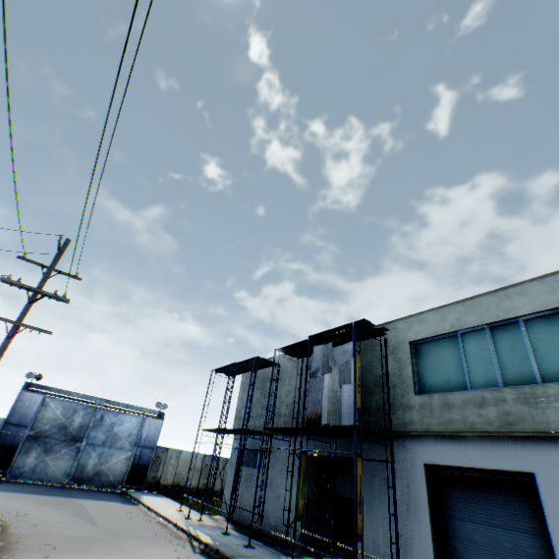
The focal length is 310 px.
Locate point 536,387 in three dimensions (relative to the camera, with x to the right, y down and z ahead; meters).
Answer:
(8.13, 3.43, 10.36)

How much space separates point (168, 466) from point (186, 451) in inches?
74.5

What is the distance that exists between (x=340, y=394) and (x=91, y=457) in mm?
23402

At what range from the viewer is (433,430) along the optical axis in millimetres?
12357

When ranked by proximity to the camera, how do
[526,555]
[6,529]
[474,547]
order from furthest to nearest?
[6,529] > [474,547] > [526,555]

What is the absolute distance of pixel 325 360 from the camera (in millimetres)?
14749

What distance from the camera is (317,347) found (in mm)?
15732

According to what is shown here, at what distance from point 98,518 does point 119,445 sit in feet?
41.4

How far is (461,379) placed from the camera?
1248 cm

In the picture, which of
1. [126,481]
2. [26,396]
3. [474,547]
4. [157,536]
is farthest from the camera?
[126,481]

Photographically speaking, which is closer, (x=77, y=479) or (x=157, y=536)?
(x=157, y=536)

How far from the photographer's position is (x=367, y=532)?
13017 mm

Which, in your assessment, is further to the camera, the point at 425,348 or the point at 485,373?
the point at 425,348

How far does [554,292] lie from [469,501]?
7624mm

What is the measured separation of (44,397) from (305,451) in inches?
893

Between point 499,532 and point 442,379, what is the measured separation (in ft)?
15.6

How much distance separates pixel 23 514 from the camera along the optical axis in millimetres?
13514

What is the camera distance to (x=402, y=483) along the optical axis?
41.6 feet

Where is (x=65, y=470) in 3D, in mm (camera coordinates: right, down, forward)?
(-16554, 14716, 23961)

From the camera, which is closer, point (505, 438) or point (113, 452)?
point (505, 438)

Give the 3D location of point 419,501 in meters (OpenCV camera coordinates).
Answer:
(5.10, 8.18, 11.96)

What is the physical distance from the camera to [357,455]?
37.7 feet

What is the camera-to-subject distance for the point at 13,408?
917 inches
